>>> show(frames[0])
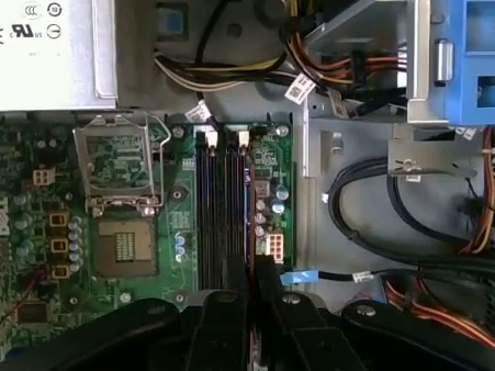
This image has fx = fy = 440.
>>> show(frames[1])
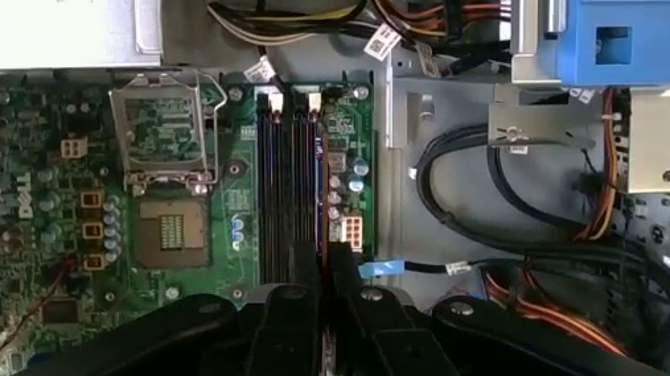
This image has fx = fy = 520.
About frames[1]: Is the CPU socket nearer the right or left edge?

Left

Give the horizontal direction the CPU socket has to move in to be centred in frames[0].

Right

